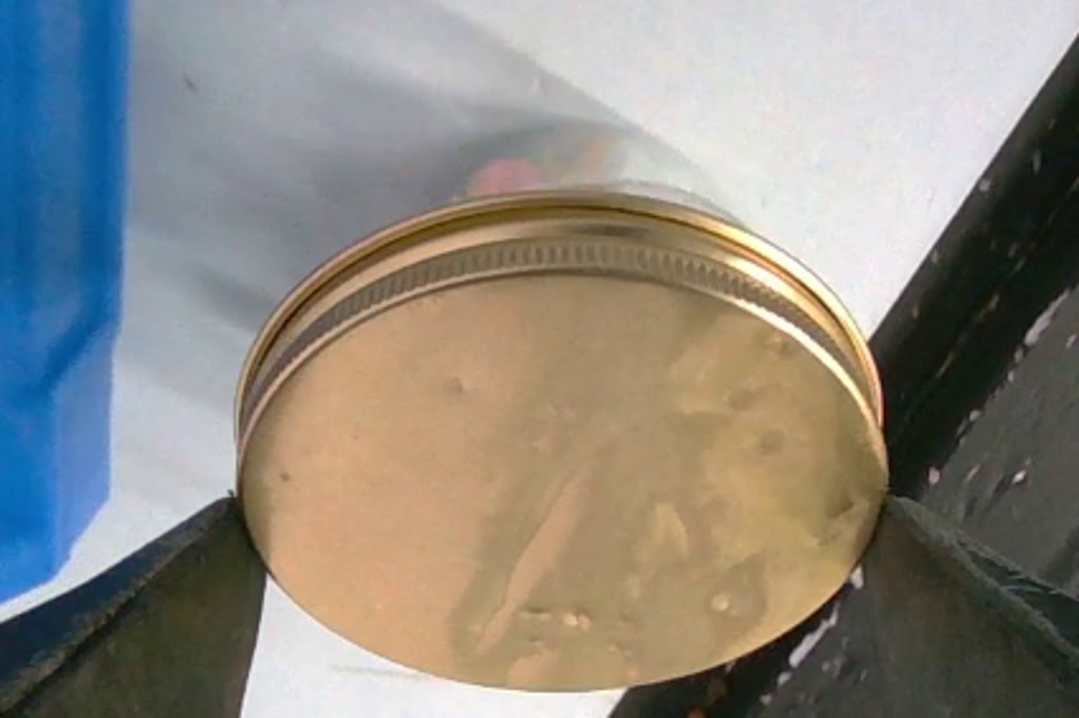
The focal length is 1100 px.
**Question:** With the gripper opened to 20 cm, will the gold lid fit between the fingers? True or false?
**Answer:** True.

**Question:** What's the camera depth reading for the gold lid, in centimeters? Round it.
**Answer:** 13

